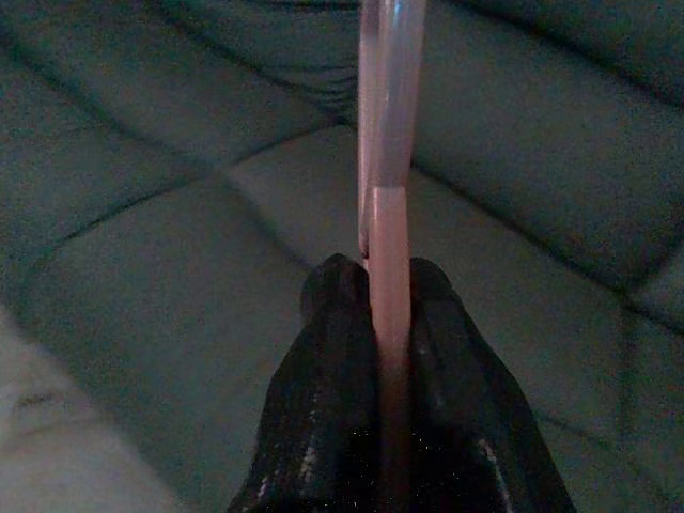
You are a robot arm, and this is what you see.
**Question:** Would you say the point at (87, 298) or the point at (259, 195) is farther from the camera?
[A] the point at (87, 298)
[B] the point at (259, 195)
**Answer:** B

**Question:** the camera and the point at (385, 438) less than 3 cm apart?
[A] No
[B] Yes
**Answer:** A

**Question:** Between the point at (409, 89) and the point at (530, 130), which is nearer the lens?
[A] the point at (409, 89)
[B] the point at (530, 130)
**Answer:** A

